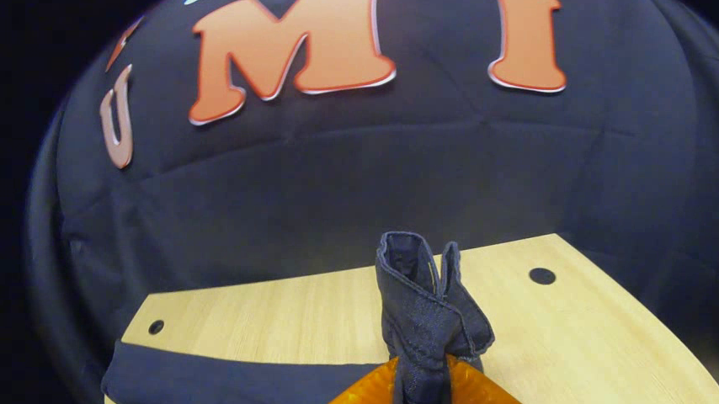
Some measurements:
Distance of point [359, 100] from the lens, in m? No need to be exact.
0.41 m.

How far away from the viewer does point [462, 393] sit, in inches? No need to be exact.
3 in.

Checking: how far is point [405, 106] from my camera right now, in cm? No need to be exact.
41 cm.

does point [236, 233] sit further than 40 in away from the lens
Nope.

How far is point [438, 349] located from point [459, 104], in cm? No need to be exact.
42 cm.

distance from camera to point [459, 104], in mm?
406 mm.

